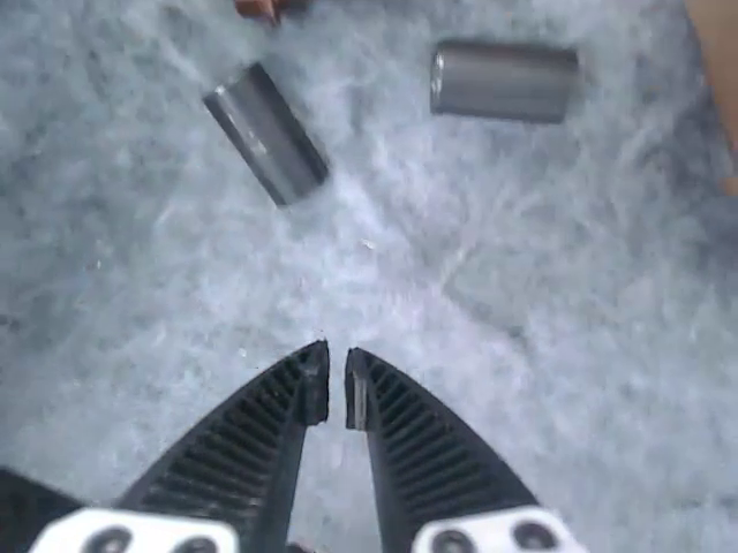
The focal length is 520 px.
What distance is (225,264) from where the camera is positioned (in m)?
0.16

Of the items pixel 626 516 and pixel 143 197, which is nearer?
pixel 143 197

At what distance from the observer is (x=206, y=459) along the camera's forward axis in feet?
0.29

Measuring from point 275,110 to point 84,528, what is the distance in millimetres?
98

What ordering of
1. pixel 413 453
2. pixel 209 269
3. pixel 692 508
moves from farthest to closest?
1. pixel 692 508
2. pixel 209 269
3. pixel 413 453

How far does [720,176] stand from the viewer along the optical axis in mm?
149

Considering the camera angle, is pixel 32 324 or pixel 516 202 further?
pixel 32 324

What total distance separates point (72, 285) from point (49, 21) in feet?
0.25

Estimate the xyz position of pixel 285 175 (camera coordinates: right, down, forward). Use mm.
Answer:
(-26, -27, 139)

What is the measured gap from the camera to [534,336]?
171mm

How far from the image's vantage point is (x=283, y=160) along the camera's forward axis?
137 millimetres

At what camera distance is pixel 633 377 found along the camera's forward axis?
7.04 inches

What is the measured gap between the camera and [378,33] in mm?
133

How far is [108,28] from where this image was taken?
0.434 feet

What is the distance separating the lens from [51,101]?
140 mm

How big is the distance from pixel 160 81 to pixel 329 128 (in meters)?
0.05

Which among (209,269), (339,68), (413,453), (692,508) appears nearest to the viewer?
(413,453)

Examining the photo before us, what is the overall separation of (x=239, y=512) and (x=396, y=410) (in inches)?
1.47

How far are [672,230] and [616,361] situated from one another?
0.05 metres

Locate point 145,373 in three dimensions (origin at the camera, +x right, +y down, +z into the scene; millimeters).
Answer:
(-81, 33, 180)

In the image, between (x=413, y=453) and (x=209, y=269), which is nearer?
(x=413, y=453)

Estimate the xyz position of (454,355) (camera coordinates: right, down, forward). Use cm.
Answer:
(2.5, 2.6, 17.6)

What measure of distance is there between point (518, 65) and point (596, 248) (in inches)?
2.36
